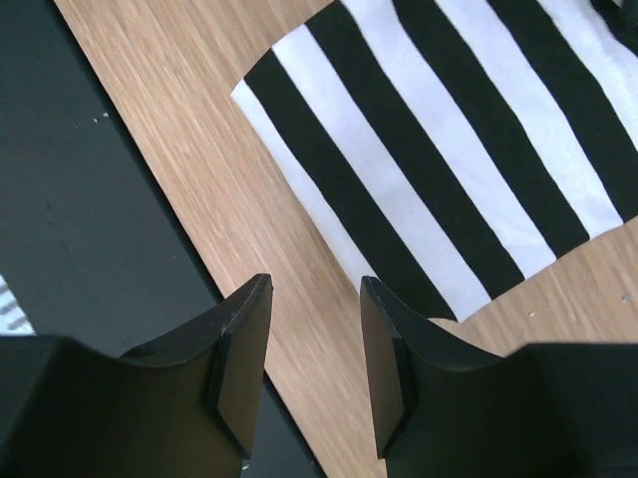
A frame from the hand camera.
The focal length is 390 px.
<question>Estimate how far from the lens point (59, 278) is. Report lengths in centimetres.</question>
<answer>22.2 cm</answer>
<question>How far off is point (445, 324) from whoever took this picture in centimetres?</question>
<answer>21.4 cm</answer>
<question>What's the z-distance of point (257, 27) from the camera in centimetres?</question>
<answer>20.3 cm</answer>
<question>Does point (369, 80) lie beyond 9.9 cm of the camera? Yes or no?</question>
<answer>yes</answer>
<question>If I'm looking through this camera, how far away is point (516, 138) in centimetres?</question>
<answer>19.6 cm</answer>
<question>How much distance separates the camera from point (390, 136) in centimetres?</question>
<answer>20.3 cm</answer>
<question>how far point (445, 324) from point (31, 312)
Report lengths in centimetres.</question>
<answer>23.7 cm</answer>
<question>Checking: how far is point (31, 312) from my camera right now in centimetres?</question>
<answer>22.5 cm</answer>
